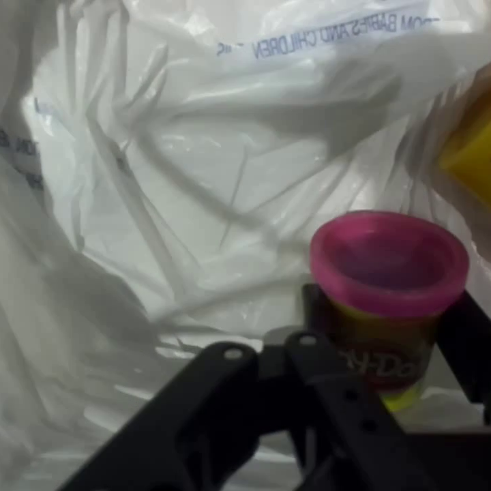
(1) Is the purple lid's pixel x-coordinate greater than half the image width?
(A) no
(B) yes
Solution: (B) yes
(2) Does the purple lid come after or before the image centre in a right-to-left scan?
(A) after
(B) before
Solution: (B) before
